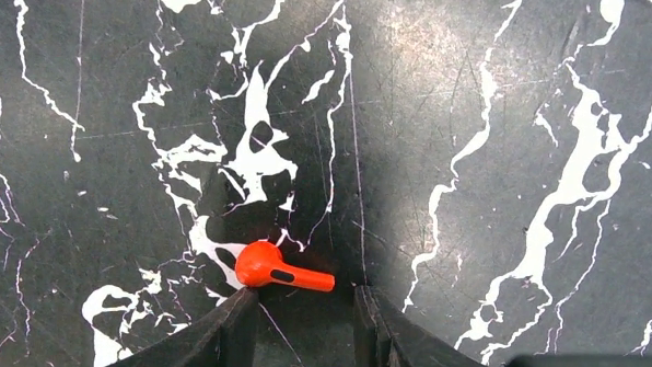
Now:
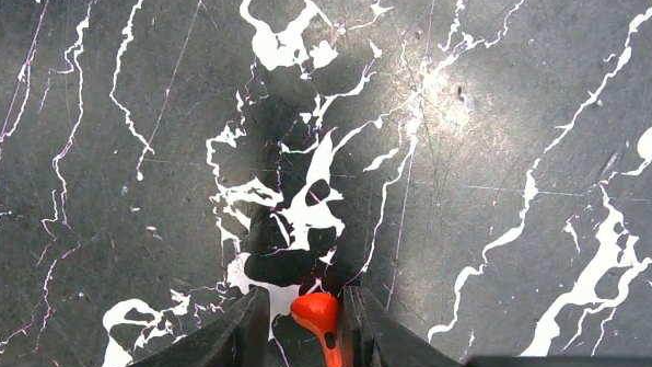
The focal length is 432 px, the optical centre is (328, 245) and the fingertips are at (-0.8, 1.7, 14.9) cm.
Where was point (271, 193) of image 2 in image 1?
[213, 147]
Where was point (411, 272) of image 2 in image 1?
[379, 202]
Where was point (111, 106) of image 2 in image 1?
[27, 89]
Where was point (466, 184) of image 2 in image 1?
[416, 94]
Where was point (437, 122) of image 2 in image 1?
[368, 30]
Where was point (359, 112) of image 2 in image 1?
[282, 38]
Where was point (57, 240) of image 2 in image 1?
[15, 240]
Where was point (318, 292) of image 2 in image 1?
[287, 243]
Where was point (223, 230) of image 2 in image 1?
[175, 197]
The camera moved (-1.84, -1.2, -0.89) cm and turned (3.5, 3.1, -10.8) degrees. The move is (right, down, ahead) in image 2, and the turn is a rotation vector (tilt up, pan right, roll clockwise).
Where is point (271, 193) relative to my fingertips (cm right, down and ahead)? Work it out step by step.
In image 1: (213, 147)
Lens distortion: small
Corrected for the turn = (213, 147) rotated by (-3.5, -3.1, 10.8) degrees = (208, 151)
Shift in x = 208 - 271 = -63 px
Pixels from centre = 208 - 328 = -120 px
Depth = (focal length * move right - pixels from centre * move ahead) / shift = (432 * (-1.84) - (-120) * (-0.89)) / (-63) = (-794.88 - 106.8) / (-63) = -901.68 / (-63) = 14.3 cm
Right of the camera = (x - centre x) * depth / focal length = (271 - 328) * 14.3 / 432 = -1.9 cm
Down from the camera = (y - centre y) * depth / focal length = (193 - 245) * 14.3 / 432 = -1.7 cm
From the fingertips = (right, down, depth) - fingertips = (-1.9, -1.7, 14.3) - (-0.8, 1.7, 14.9) = (-1.1, -3.4, -0.6) cm
Between the fingers? no
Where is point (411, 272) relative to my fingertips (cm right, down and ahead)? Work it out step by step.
In image 1: (379, 202)
Lens distortion: small
Corrected for the turn = (379, 202) rotated by (-3.5, -3.1, 10.8) degrees = (360, 237)
Shift in x = 360 - 411 = -51 px
Pixels from centre = 360 - 328 = 32 px
Depth = (focal length * move right - pixels from centre * move ahead) / shift = (432 * (-1.84) - 32 * (-0.89)) / (-51) = (-794.88 - (-28.48)) / (-51) = -766.4 / (-51) = 15.0 cm
Right of the camera = (x - centre x) * depth / focal length = (411 - 328) * 15.0 / 432 = 2.9 cm
Down from the camera = (y - centre y) * depth / focal length = (272 - 245) * 15.0 / 432 = 0.9 cm
From the fingertips = (right, down, depth) - fingertips = (2.9, 0.9, 15.0) - (-0.8, 1.7, 14.9) = (3.7, -0.8, 0.1) cm
Between the fingers? maybe
